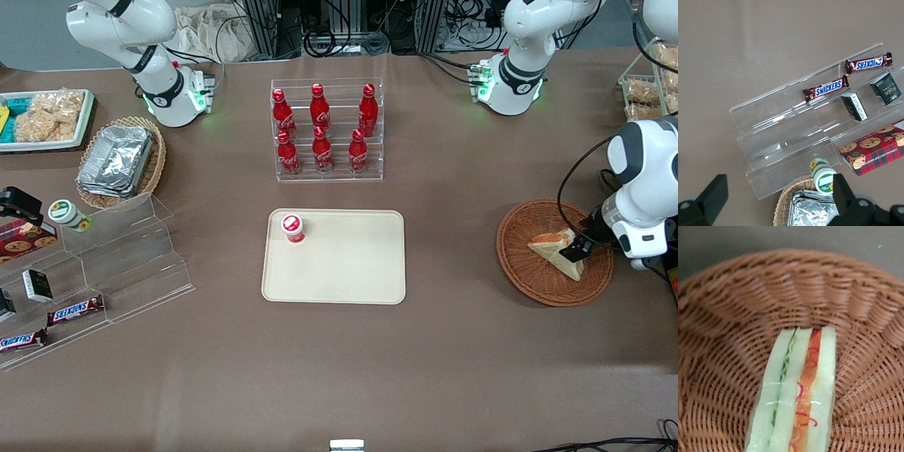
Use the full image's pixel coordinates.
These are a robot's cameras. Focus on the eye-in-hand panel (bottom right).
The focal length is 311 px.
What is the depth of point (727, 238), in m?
0.270
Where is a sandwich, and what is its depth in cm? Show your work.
Pixel: (791, 433)
Edge pixels: (748, 433), (829, 440)
Size in the image = sqrt((829 - 748)^2 + (440 - 433)^2) = 81 px
Physical size: about 5.6 cm
Depth = focal length * physical size / size in the image = 311 * 5.6 / 81 = 21.5 cm
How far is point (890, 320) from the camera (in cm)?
25.1
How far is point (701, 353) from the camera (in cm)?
26.0
